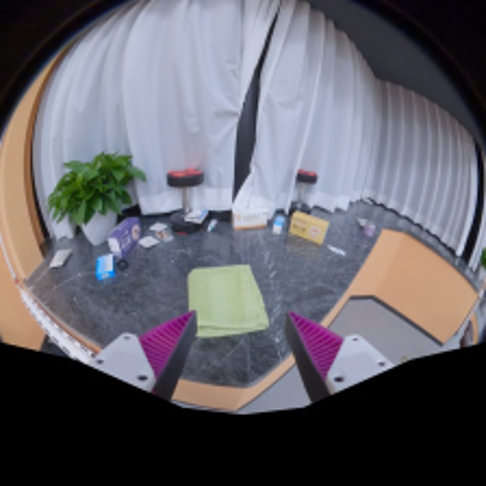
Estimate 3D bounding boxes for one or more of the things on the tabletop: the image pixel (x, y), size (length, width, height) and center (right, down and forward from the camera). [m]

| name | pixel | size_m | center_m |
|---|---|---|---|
| green cloth | [226, 300] | [0.200, 0.196, 0.045] | [-0.050, 0.157, 0.499] |

